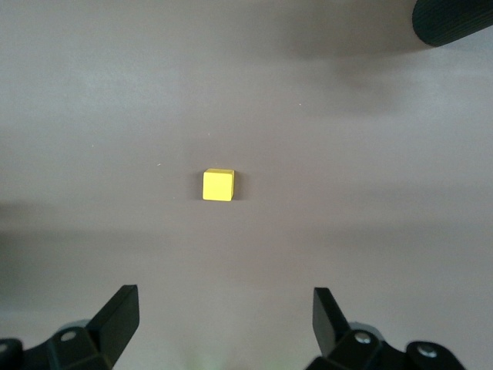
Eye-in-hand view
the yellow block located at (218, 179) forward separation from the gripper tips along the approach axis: 36cm
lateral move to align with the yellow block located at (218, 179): 4cm left
